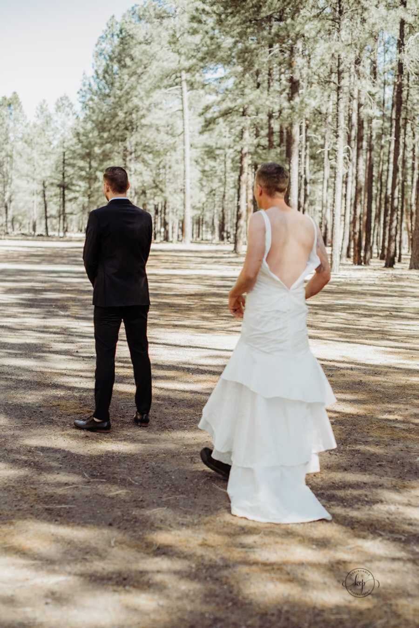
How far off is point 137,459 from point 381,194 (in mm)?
38228

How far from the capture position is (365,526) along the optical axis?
3.71 m

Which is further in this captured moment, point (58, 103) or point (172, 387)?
point (58, 103)

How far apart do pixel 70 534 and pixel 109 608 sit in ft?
2.60

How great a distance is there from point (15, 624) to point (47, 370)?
5.06 metres

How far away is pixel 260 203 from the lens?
4203mm

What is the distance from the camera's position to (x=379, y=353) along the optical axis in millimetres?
9102

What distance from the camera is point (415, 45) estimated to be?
21.1 m

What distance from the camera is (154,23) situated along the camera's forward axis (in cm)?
4212

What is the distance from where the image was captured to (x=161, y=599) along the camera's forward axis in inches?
114

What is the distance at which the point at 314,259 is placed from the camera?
4.24 meters

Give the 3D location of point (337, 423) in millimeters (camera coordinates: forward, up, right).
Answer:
(5793, -997, 1162)

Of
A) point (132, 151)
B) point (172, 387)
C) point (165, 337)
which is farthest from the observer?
point (132, 151)

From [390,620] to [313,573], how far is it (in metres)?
0.48

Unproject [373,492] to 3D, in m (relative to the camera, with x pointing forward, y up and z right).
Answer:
(4.23, -1.19, 1.09)

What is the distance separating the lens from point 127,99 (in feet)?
140

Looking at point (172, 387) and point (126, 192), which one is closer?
point (126, 192)

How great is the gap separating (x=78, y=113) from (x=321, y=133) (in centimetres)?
4247

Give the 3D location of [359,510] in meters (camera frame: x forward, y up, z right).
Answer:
(3.94, -1.22, 0.92)

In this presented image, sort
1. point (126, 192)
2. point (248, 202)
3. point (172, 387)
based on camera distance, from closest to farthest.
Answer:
1. point (126, 192)
2. point (172, 387)
3. point (248, 202)

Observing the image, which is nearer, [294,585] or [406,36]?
[294,585]

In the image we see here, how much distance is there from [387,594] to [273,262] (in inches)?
78.9

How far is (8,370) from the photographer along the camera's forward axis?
7.54 metres
